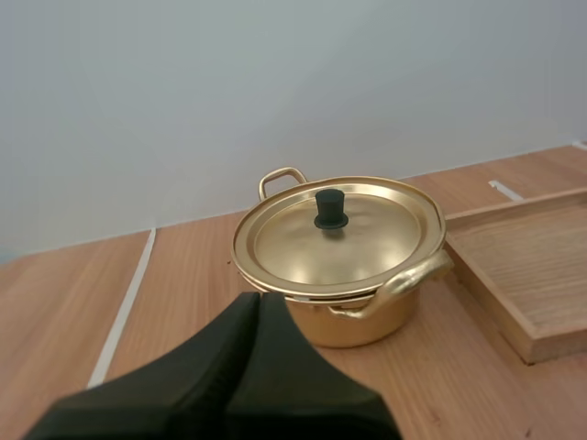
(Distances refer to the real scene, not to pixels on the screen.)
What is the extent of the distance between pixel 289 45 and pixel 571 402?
403mm

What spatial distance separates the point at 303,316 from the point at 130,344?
0.172 meters

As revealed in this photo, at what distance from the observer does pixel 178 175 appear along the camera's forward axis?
0.467 metres

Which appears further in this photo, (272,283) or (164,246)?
(164,246)

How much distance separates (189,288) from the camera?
371mm

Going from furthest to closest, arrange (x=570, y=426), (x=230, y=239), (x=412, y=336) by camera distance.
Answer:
(x=230, y=239) > (x=412, y=336) > (x=570, y=426)

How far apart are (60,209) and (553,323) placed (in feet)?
1.798

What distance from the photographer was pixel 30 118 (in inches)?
16.10

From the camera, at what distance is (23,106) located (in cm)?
40.2

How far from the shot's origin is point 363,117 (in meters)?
0.461

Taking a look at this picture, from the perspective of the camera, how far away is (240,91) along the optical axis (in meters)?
0.425

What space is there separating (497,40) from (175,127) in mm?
409

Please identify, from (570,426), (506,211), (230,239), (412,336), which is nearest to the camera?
(570,426)

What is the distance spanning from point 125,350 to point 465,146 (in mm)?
481

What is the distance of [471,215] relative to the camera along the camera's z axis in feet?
1.197

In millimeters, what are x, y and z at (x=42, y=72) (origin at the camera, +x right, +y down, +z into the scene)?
(-280, -156, 388)

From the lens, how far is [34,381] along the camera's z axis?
11.61 inches

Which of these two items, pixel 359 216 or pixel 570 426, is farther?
pixel 359 216

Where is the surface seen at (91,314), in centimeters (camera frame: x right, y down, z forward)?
(-20.9, 10.1, 35.9)

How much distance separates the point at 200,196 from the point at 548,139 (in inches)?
19.78

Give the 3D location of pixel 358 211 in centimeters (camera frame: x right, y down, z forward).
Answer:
(5.1, -0.3, 30.4)

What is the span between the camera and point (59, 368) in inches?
11.95
